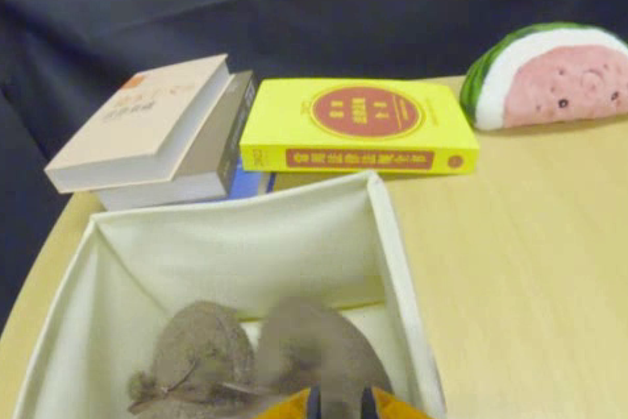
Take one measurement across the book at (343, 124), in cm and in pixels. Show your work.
Real size ≈ 26.1 cm
Endpoints: (245, 124), (470, 126)
Size in the image = sqrt((470 - 245)^2 + (126 - 124)^2) = 225 px
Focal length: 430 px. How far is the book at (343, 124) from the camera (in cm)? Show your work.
Distance from the camera = focal length * real size / size in the image = 430 * 26.1 / 225 = 49.9 cm
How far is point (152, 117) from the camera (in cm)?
43.3
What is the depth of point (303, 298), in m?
0.278
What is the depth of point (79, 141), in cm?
42.0
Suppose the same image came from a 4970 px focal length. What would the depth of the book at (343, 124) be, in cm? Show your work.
Distance from the camera = focal length * real size / size in the image = 4970 * 26.1 / 225 = 576.5 cm
